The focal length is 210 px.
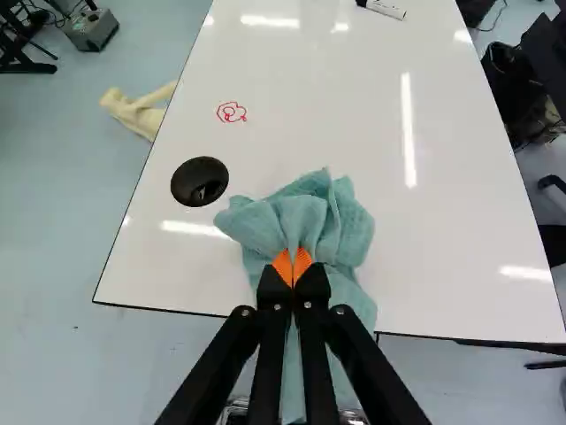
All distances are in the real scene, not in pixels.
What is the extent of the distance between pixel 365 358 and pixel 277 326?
1.81 inches

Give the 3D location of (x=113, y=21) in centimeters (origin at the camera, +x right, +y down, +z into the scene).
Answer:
(-146.8, -163.9, 164.1)

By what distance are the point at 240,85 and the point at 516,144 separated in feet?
5.691

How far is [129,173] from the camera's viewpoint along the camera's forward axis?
1212 mm

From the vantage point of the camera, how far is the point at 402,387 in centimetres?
8.6

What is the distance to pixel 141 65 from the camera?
5.060 feet

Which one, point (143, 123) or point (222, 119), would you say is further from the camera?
point (143, 123)

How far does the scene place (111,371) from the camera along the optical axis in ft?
2.865

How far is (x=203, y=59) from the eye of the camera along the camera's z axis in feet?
1.401

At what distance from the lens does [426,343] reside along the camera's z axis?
36.40 inches

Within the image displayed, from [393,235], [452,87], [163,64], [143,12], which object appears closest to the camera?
[393,235]

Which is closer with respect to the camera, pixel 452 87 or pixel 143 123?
pixel 452 87

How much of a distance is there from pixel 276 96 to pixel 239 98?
69 mm

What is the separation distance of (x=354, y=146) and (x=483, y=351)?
3.856ft

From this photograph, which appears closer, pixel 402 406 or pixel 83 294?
pixel 402 406

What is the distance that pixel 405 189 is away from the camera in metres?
0.319

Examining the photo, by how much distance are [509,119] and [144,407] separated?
2340mm

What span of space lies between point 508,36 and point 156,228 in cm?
289.7

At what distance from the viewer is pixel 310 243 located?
0.185 m

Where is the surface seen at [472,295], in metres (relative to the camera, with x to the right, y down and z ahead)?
(0.229, 0.094, 0.264)

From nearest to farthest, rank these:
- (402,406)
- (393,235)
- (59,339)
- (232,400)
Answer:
1. (402,406)
2. (393,235)
3. (232,400)
4. (59,339)

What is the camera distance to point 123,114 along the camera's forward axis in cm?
117.0

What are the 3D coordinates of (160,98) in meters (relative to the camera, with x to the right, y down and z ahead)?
(-0.676, -0.629, 1.072)
